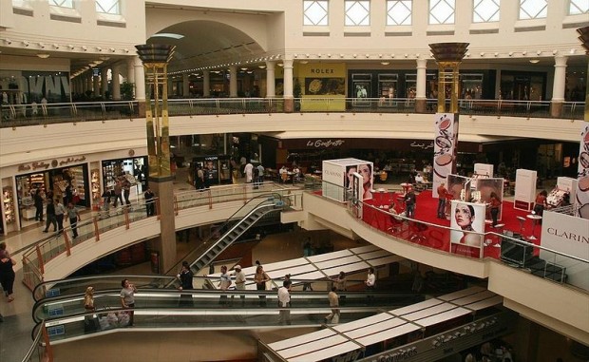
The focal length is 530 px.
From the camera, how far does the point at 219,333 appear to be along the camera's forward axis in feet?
50.4

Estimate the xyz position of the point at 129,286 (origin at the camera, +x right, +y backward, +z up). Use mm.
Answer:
(-4229, -13609, -2706)

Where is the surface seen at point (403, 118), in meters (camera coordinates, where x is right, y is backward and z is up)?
(6.07, -29.58, 3.50)

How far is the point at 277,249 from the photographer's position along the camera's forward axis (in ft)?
86.5

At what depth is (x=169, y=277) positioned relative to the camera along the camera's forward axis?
16.2 metres

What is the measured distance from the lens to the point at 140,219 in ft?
65.6

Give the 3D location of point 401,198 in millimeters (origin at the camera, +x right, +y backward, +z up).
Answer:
(4143, -20562, -663)

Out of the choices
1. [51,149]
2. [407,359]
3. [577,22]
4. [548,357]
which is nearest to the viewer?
[407,359]

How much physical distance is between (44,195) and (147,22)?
40.4 ft

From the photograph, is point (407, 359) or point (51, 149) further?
point (51, 149)

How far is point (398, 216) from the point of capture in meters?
17.2

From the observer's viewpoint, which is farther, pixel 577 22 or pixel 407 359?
pixel 577 22

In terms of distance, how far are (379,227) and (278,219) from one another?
6.75 metres

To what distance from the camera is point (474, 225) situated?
15.7 m

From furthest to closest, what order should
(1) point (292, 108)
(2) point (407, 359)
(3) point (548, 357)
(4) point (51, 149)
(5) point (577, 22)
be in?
1. (1) point (292, 108)
2. (5) point (577, 22)
3. (4) point (51, 149)
4. (3) point (548, 357)
5. (2) point (407, 359)

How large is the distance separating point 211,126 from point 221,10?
7457 mm

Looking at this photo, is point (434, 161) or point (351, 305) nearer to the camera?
point (351, 305)

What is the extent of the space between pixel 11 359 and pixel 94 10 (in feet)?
60.4

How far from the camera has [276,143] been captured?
1184 inches

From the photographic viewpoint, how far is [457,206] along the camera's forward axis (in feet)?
52.2

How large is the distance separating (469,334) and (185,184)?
1707cm

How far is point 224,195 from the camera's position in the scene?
23.3 meters

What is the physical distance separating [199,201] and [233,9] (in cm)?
1246
